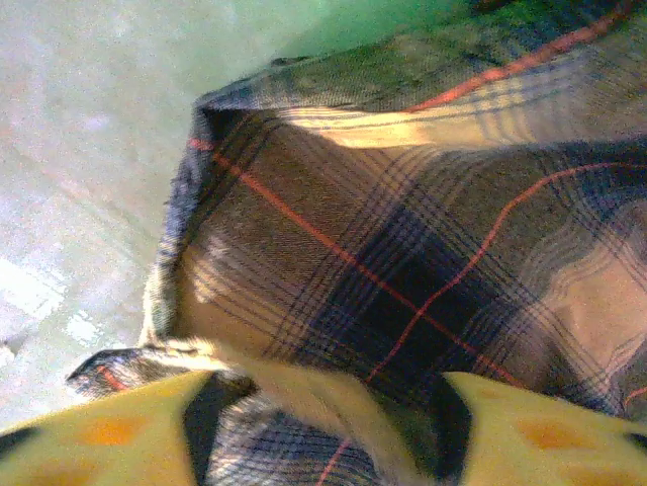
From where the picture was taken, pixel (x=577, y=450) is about 0.06 meters away.
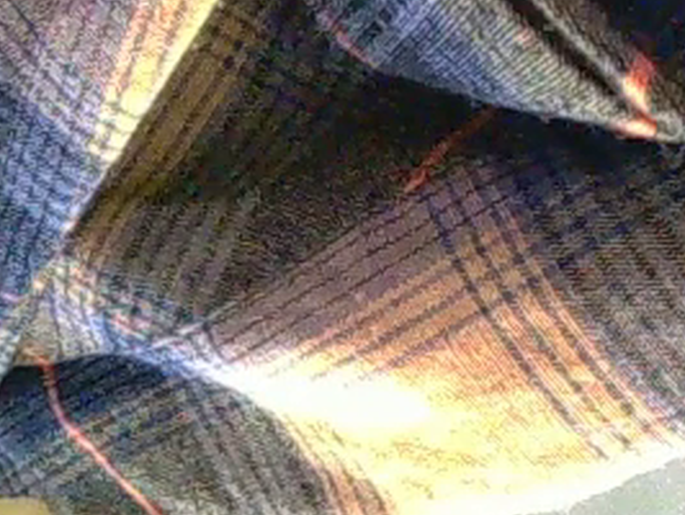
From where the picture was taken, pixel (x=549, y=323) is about 0.12 meters away.
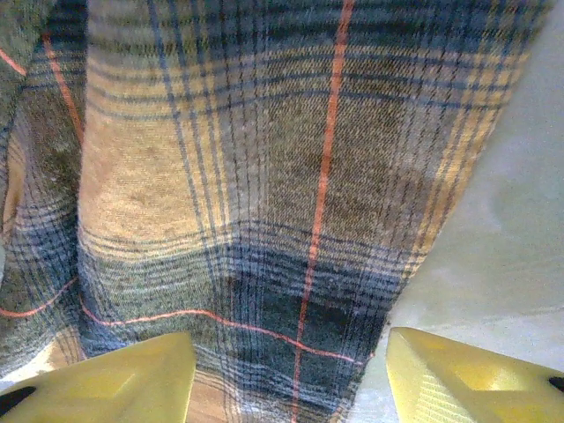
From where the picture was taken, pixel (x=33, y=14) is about 0.08 meters away.
